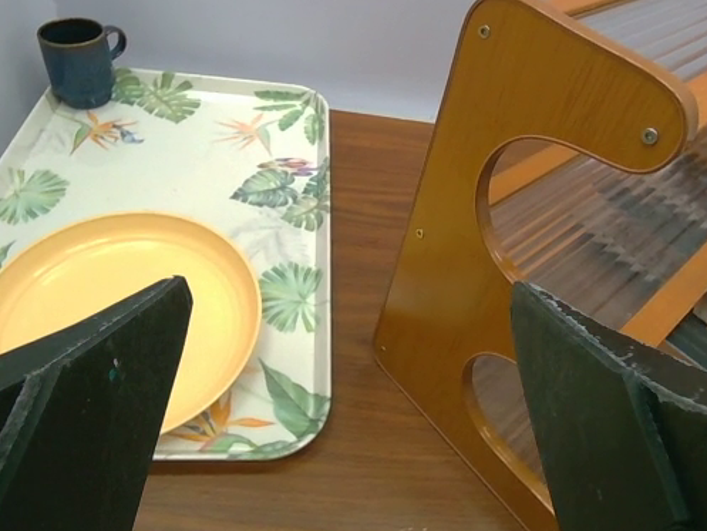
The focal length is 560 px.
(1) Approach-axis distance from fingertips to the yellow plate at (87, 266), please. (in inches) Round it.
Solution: 7 in
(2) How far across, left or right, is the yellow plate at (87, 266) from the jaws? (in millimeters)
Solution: 228 mm to the left
